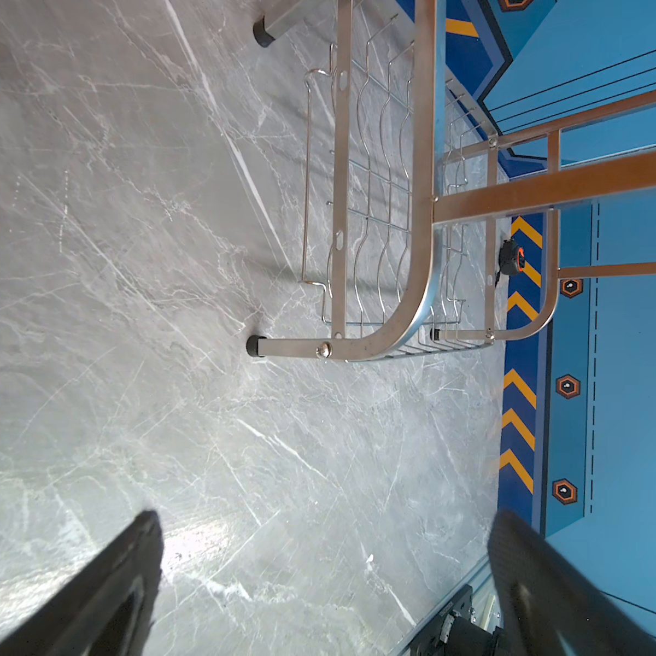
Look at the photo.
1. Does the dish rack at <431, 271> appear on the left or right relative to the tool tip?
right
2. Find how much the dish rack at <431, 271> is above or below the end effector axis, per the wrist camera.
up 2.7 cm
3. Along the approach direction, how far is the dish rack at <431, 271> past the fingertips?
11.2 cm
